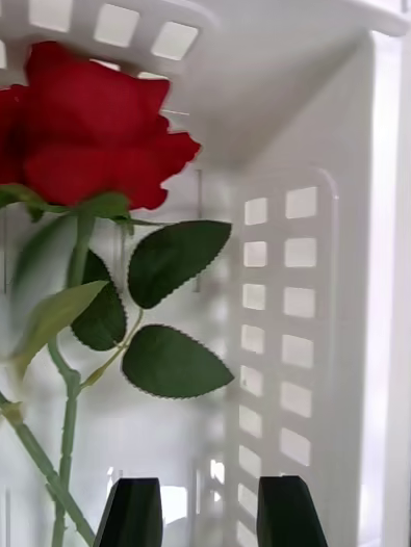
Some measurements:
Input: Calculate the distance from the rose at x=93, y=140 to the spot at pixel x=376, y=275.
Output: It's about 12.6 cm.
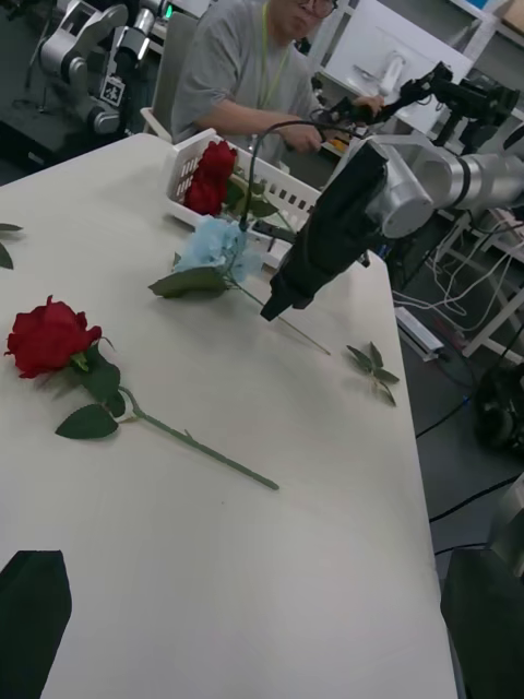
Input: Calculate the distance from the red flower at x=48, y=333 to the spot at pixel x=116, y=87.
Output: It's about 188.0 cm.
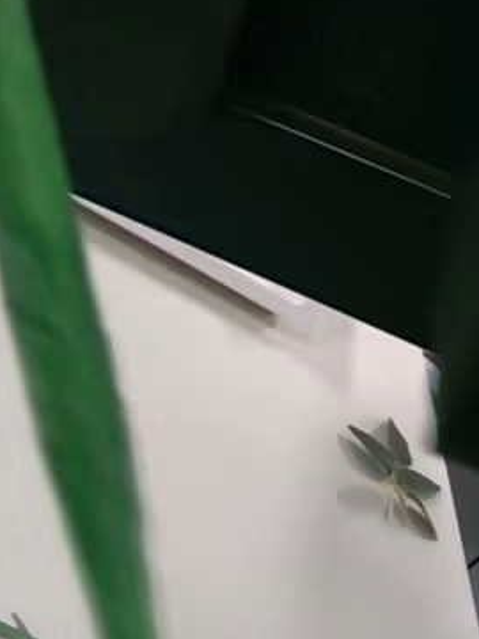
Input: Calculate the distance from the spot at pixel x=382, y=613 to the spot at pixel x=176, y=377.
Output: It's about 24.7 cm.
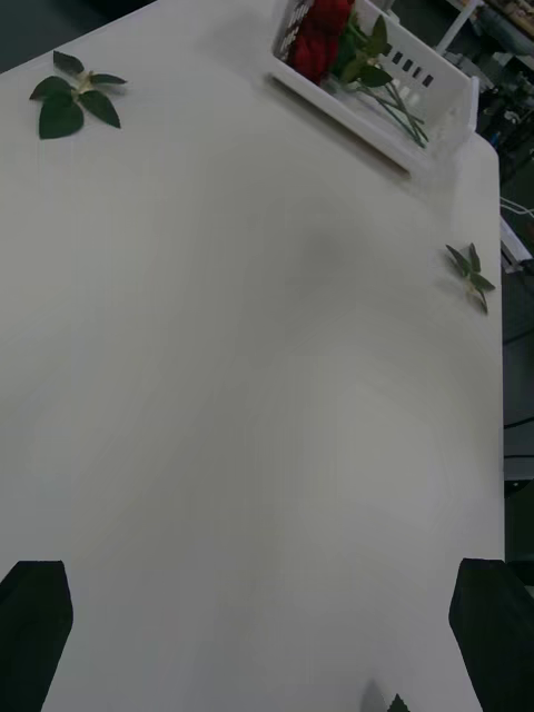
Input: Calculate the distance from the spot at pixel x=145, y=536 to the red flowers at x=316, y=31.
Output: It's about 79.2 cm.
